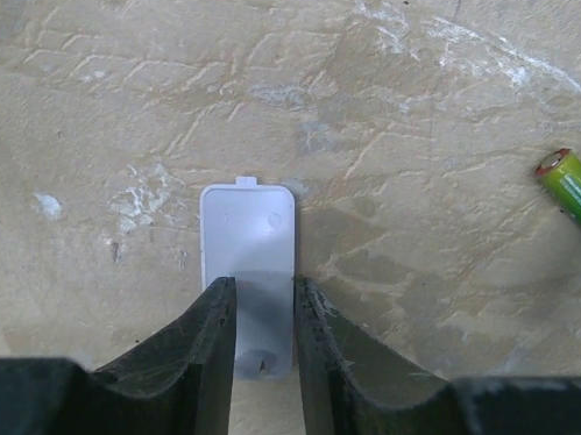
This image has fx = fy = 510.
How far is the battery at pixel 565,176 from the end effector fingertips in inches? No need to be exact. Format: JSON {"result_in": 3}
